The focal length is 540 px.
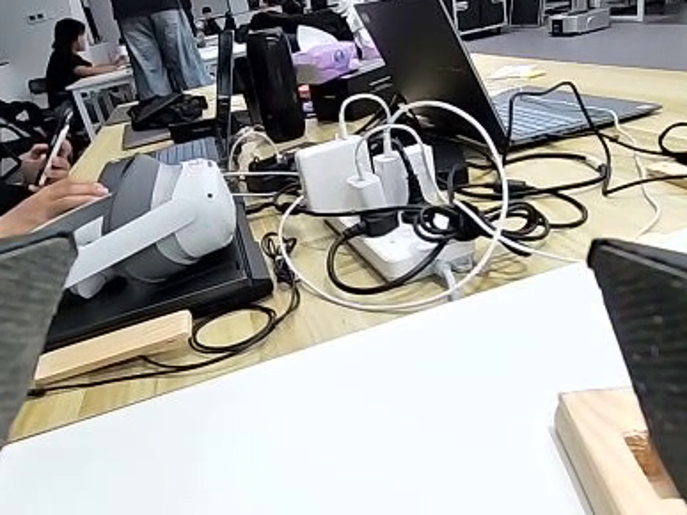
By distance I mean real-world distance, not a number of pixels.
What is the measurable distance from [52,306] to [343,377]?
0.988 ft

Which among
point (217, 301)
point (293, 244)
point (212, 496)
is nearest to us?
point (212, 496)

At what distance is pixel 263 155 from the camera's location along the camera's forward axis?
1.01 metres

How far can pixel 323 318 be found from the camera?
1.499 ft

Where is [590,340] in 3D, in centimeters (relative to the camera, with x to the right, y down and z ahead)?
(16.3, 5.4, 36.1)

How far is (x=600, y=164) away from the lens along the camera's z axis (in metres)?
0.65

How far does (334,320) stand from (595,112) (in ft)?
1.96

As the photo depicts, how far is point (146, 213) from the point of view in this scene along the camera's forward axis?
0.46 m

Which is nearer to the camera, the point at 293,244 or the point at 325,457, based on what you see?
the point at 325,457

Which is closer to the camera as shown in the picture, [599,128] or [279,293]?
[279,293]

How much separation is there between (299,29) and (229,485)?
0.99 meters

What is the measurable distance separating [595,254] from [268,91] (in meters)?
1.02

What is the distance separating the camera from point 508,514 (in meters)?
0.26

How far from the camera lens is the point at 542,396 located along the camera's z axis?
32.3cm

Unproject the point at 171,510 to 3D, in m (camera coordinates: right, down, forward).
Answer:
(-0.094, 0.138, 0.298)

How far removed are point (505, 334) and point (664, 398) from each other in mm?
317

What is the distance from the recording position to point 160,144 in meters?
1.27

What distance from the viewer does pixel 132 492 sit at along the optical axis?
0.31 m

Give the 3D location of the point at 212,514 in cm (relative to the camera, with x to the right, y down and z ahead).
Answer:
(-7.0, 13.6, 29.1)

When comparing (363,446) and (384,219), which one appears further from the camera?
(384,219)

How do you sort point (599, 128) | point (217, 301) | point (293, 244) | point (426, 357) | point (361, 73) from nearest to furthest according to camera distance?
point (426, 357) → point (217, 301) → point (293, 244) → point (599, 128) → point (361, 73)

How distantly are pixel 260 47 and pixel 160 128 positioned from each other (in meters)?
0.52

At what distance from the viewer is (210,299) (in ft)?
1.56
